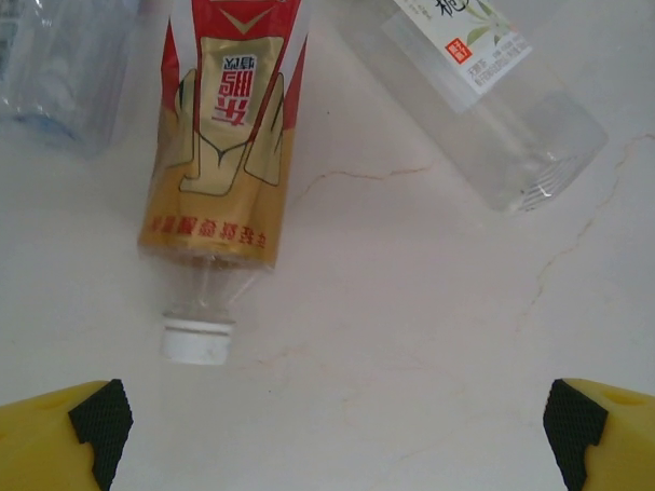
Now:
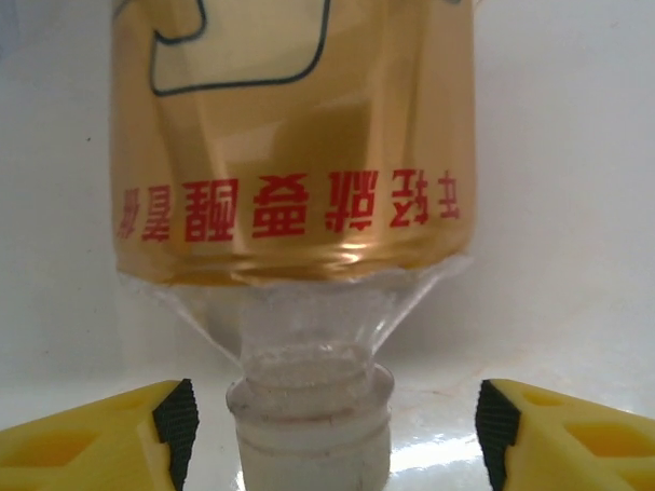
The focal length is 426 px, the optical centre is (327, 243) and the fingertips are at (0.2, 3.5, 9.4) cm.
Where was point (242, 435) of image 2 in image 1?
[165, 324]
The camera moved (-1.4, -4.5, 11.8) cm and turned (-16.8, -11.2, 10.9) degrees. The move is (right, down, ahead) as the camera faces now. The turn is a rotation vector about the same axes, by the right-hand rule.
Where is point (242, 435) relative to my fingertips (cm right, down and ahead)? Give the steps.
Same point in image 1: (165, 324)
Lens distortion: small
Without the rotation = (165, 324) rotated by (16.8, 11.2, -10.9) degrees = (262, 217)
Disparity in y = 217 - 435 = -218 px
Pixels from centre = 217 - 243 = -26 px
Depth = (focal length · move down - pixels from centre · move ahead) / disparity = (426 · (-4.5) - (-26) · 11.8) / (-218) = (-1917 - (-306.8)) / (-218) = -1610.2 / (-218) = 7.4 cm
Right of the camera = (x - centre x) · depth / focal length = (242 - 327) · 7.4 / 426 = -1.5 cm
Down from the camera = (y - centre y) · depth / focal length = (435 - 243) · 7.4 / 426 = 3.3 cm
Offset = (right, down, depth) - fingertips = (-1.5, 3.3, 7.4) - (0.2, 3.5, 9.4) = (-1.7, -0.2, -2.0) cm
Would closing now pinch that exact spot? yes
